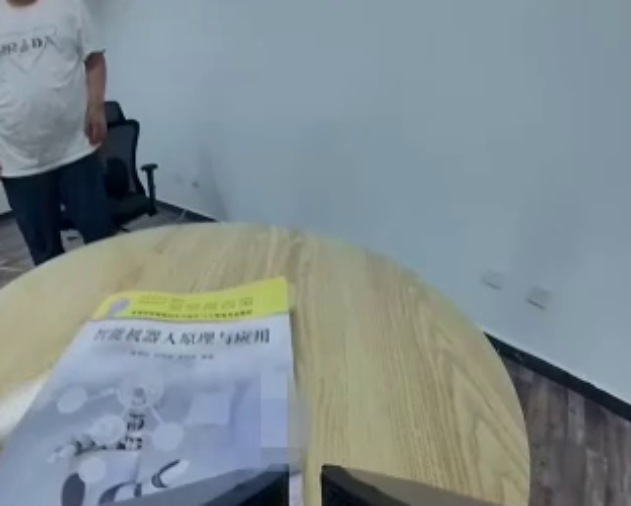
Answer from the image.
Operator: I need to know: is pixel (x=561, y=359) over 0.54 m from the camera? Reply YES or NO.
Robot: YES
Operator: How far off is pixel (x=35, y=377) from whoever took this picture?
Robot: 0.184 m
Operator: Guess how far pixel (x=257, y=183) is from the lens.
Robot: 2.124 m
Operator: quick check: pixel (x=47, y=284) or pixel (x=259, y=116) closer to cam?
Robot: pixel (x=47, y=284)
Operator: Which of these two is further from the camera: pixel (x=443, y=373), pixel (x=57, y=243)?
Robot: pixel (x=57, y=243)
Operator: What is the true 3D distance from pixel (x=259, y=116) to pixel (x=35, y=377)?
Robot: 2.020 m
Operator: distance from pixel (x=561, y=359) to pixel (x=257, y=183)?
Robot: 2.064 m
